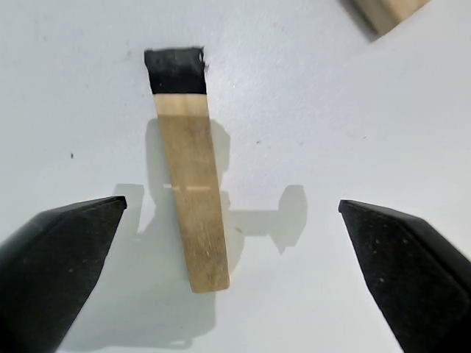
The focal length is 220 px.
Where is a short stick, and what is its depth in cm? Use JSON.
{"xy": [193, 198], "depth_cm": 12.1}
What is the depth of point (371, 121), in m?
0.128
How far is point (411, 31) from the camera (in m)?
0.115
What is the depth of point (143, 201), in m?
0.128
